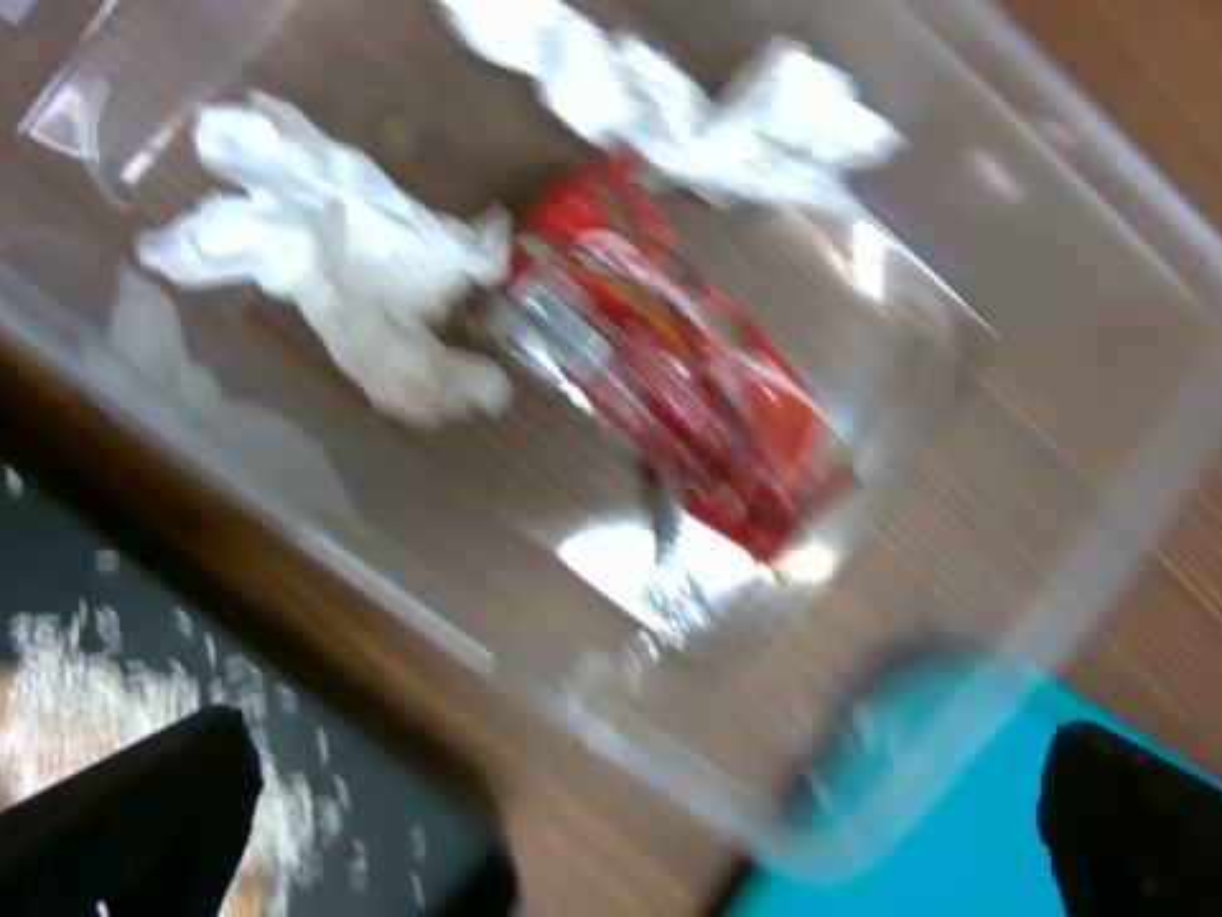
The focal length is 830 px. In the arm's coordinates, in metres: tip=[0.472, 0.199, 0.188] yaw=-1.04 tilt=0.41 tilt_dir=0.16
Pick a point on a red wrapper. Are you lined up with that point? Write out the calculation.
Red wrapper: pixel (617, 322)
Going straight down, the gripper lands at: (566, 516)
Gap right in the image ≈ 0.014 m
Gap up in the image ≈ 0.063 m
Image right, in the arm's axes = (cos(yaw), sin(yaw)) = (cos(-1.04), sin(-1.04)) = (0.506, -0.862)
Image up, in the arm's axes = (-sin(yaw), cos(yaw)) = (0.862, 0.506)
Move = gap right · image right + gap up · image up = 0.014 · (0.506, -0.862) + 0.063 · (0.862, 0.506) = (0.061, 0.020) m
Target = tip + move = (0.472, 0.199) + (0.061, 0.020) = (0.533, 0.219) m
Distance to move = √(0.061² + 0.020²) = 0.064 m
Lined up (within 0.02 m)? 0.064 ≥ 0.02, so no
